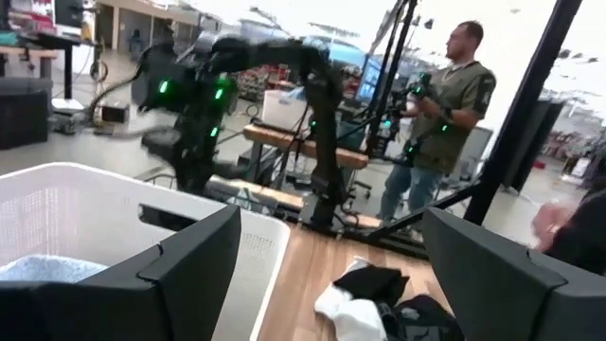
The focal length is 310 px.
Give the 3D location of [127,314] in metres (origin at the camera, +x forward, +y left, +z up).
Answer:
(0.049, 0.029, -0.023)

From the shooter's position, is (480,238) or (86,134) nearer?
(480,238)

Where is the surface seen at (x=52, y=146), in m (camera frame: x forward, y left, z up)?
(2.999, 2.495, 0.265)

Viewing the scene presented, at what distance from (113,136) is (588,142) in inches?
238.51

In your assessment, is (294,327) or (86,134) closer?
(294,327)

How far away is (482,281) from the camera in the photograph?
7.6 cm

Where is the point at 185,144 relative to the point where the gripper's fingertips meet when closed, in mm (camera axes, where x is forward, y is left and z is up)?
(339, 185, 61)

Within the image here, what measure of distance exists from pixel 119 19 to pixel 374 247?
5.187 meters

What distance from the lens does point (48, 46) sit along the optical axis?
3270 millimetres

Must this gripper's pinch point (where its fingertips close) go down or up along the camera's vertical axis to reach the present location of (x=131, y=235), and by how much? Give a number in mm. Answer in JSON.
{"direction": "down", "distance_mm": 59}

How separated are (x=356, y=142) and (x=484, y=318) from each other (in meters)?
2.254

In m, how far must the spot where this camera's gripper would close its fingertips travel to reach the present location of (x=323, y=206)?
0.737

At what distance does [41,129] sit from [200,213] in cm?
364.6

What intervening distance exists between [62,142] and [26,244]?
3589mm

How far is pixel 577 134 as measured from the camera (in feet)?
13.341

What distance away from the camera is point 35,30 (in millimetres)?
3212

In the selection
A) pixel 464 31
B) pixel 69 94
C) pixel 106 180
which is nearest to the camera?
pixel 106 180

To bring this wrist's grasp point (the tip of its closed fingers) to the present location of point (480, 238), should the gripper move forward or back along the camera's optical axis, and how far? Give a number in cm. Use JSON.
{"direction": "back", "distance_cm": 2.9}

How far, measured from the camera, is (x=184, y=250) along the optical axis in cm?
7.1

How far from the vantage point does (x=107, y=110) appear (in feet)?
13.268

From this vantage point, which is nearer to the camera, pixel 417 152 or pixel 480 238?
pixel 480 238

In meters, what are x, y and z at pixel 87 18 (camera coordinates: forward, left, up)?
(3.671, 2.630, 1.872)

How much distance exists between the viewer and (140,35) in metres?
4.459

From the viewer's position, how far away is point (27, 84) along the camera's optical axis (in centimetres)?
291.4

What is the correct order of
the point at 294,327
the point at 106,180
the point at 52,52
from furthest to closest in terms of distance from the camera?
the point at 52,52
the point at 294,327
the point at 106,180

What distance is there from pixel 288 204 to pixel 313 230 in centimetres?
13.7

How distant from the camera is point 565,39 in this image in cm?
65.0
